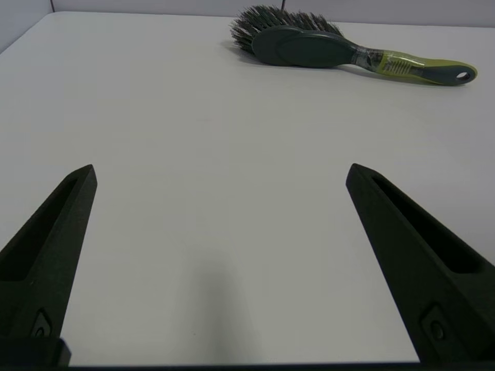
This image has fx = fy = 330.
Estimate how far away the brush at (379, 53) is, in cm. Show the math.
Real size ~ 30.0 cm
Edge pixels: (231, 28), (476, 70)
Size in pixels = sqrt((476 - 231)**2 + (70 - 28)**2) = 249 px
Depth = focal length * real size / size in pixels = 330 * 30.0 / 249 = 39.8 cm
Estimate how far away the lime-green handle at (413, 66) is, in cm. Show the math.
Real size ~ 11.4 cm
Edge pixels: (380, 61), (475, 77)
Size in pixels = sqrt((475 - 380)**2 + (77 - 61)**2) = 96 px
Depth = focal length * real size / size in pixels = 330 * 11.4 / 96 = 39.2 cm
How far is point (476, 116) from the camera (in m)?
0.357
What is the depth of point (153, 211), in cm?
24.3
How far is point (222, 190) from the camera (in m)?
0.260
